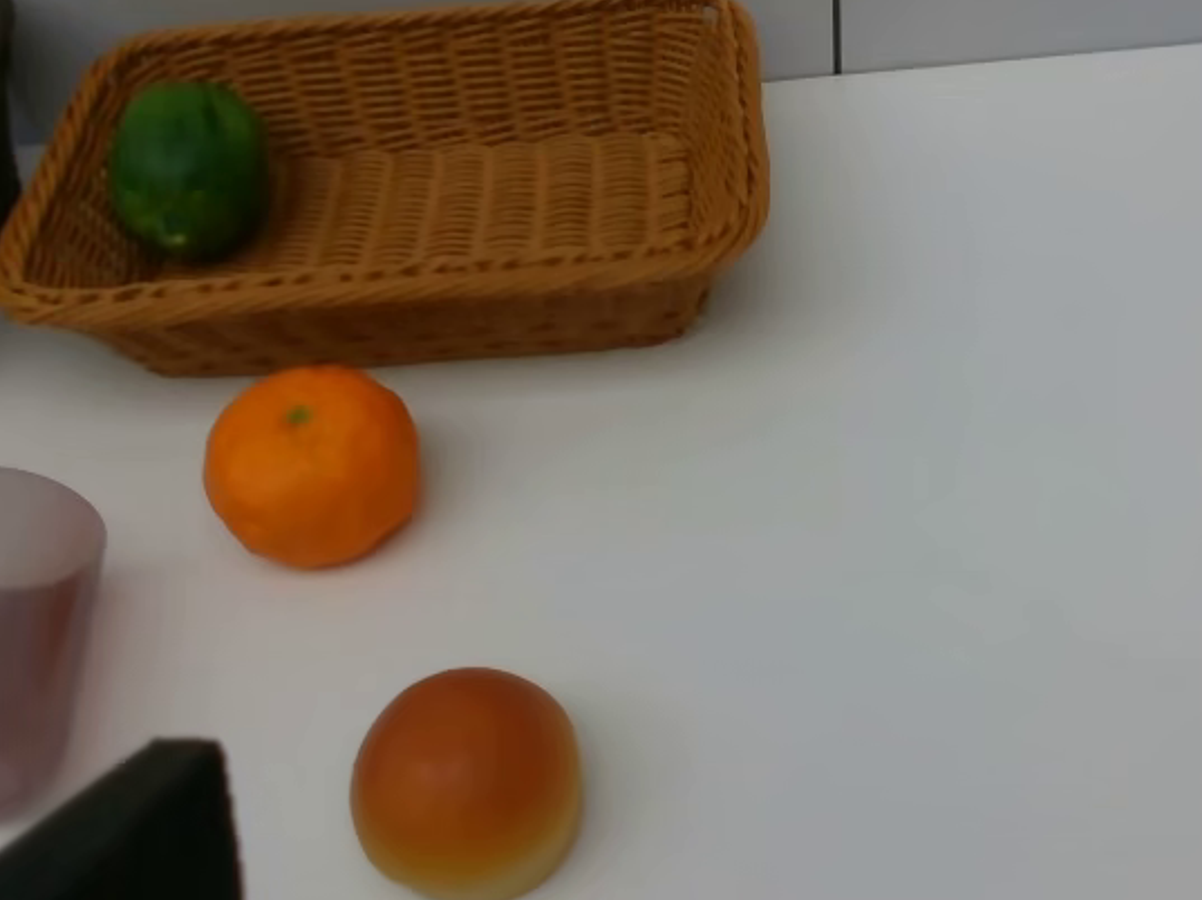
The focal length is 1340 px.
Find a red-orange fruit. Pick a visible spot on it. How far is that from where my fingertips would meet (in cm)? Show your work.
Where the fingertips would meet: pixel (749, 796), depth ~ 12.0 cm
Red-orange fruit: pixel (468, 784), depth ~ 36.9 cm
Forward = object depth - fingertip depth = 36.9 - 12.0 = 24.9 cm
Right of the fingertips ~ -6.7 cm
Down from the fingertips ~ 6.0 cm
Total distance = sqrt(forward**2 + right**2 + down**2) = sqrt(24.9**2 + (-6.7)**2 + 6.0**2) = 26.5 cm
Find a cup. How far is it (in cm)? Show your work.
Location: (27, 621)
Opposite edges: (44, 477), (44, 789)
Size in the image = 789 - 477 = 312 px
True size ~ 10.3 cm
Distance from the camera = focal length * true size / size in the image = 1340 * 10.3 / 312 = 44.2 cm
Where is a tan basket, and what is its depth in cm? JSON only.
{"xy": [388, 307], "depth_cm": 50.3}
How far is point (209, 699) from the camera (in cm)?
45.2
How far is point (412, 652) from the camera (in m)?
0.46
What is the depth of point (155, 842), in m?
0.10
